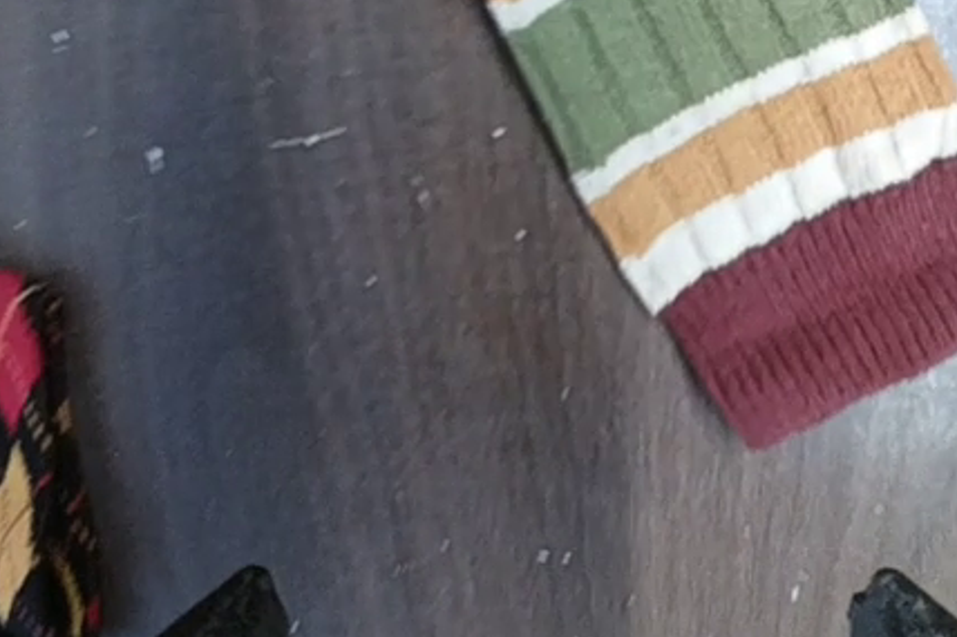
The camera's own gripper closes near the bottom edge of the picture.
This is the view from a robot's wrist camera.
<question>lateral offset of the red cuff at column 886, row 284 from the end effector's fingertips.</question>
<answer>Around 67 millimeters right.</answer>
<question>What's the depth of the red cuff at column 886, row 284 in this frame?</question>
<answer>Estimated at 148 millimeters.</answer>
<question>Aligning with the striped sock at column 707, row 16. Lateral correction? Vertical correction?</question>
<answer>Slide 28 millimeters right and 65 millimeters up.</answer>
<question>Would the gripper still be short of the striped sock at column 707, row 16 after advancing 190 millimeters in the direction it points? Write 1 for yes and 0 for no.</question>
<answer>0</answer>
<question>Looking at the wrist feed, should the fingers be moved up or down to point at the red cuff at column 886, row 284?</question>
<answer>Up from the camera's view.</answer>
